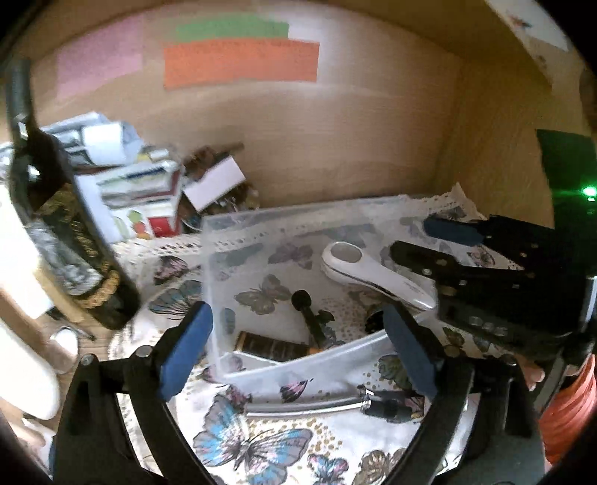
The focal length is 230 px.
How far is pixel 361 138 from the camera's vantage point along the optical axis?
0.352 meters

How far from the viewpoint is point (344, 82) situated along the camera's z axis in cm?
27.7

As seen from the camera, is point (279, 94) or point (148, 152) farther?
point (279, 94)

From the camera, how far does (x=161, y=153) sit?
22.3 cm

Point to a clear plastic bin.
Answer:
(218, 268)

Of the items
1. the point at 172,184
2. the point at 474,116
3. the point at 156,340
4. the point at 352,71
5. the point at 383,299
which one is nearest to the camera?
the point at 156,340

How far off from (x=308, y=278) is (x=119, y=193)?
0.732ft

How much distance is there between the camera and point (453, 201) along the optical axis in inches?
15.49

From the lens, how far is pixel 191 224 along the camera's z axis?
0.842 ft

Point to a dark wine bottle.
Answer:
(63, 231)

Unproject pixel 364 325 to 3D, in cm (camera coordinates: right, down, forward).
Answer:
(6.7, 8.7, 21.8)

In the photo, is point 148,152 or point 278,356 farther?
point 148,152

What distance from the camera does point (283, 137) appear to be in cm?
31.2

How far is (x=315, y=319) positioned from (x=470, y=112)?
0.469 m

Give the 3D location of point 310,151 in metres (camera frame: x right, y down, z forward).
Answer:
(0.018, -0.140, 0.342)

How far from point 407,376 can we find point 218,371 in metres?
0.173

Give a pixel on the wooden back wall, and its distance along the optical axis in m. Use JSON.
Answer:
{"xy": [336, 149], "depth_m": 0.352}

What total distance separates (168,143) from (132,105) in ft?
0.269

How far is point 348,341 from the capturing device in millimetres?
204

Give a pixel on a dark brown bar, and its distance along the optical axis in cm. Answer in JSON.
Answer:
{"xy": [272, 347], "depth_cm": 18.4}

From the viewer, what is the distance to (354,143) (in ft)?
1.161
